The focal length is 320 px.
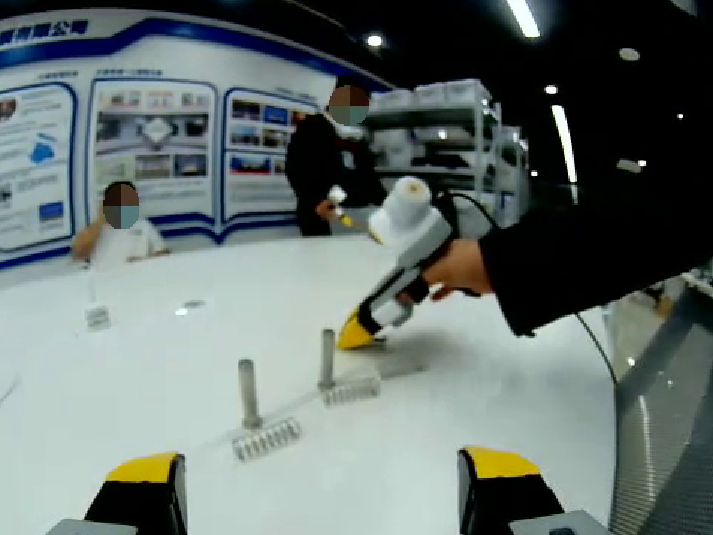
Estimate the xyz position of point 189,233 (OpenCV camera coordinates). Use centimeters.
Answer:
(-120.4, -27.4, 207.3)

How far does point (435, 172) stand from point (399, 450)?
2.443 meters

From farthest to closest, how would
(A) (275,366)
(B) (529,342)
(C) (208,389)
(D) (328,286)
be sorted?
(D) (328,286)
(B) (529,342)
(A) (275,366)
(C) (208,389)

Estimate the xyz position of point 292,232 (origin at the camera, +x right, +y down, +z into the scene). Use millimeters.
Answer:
(-574, -324, 2818)

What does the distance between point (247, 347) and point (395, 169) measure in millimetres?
2539

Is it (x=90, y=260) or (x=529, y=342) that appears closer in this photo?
(x=529, y=342)

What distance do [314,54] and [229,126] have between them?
4.039ft

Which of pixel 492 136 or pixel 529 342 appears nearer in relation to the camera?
pixel 529 342

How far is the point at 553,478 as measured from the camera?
16.4 cm

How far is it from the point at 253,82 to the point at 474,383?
2.677 metres

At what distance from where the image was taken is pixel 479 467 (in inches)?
3.19

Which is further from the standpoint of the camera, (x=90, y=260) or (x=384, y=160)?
(x=384, y=160)

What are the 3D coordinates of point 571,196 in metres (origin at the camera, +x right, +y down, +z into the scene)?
(3.029, -1.076, 3.627)

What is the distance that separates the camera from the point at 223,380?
0.277 metres

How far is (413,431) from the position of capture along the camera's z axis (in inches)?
9.00

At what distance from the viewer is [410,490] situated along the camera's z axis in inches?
6.57

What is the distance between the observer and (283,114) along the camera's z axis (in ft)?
8.141

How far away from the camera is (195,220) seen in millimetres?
2092

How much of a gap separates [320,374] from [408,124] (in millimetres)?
3032

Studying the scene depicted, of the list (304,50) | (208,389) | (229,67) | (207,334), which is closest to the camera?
(208,389)

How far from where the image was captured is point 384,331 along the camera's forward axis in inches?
16.90

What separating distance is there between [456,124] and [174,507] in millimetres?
3063

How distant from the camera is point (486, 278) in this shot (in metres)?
0.301
